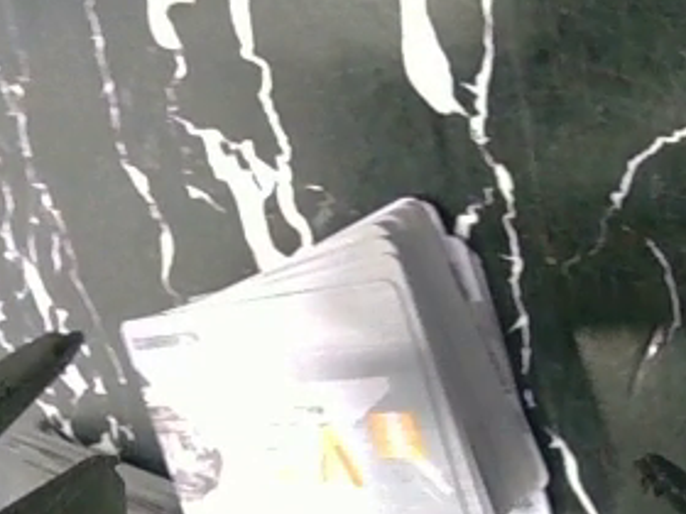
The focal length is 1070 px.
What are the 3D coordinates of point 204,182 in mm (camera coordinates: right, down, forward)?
(-29, -15, 227)

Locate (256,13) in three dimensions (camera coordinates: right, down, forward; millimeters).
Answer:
(-16, -45, 202)

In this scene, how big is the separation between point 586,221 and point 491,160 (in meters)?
0.02

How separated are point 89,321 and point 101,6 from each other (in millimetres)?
85

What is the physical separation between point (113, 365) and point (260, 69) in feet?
0.35

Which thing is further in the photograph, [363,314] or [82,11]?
[82,11]

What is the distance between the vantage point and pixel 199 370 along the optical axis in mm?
214

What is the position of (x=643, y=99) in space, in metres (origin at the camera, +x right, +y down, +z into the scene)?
(0.042, -0.022, 0.150)

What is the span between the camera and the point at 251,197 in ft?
0.72

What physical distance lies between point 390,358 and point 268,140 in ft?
0.19

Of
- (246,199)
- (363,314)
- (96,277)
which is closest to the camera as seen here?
(363,314)

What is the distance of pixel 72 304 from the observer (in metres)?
0.28

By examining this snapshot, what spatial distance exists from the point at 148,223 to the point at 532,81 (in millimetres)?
114

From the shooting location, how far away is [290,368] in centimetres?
19.2

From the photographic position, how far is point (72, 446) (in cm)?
30.4

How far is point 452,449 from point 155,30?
0.11 meters

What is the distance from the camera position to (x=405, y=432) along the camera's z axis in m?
0.17

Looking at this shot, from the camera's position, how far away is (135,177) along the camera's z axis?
245 mm

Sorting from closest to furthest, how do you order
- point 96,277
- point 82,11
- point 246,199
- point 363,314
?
point 363,314, point 246,199, point 82,11, point 96,277

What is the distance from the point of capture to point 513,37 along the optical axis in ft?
0.53

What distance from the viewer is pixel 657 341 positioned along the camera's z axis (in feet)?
0.52

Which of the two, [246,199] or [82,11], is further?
[82,11]
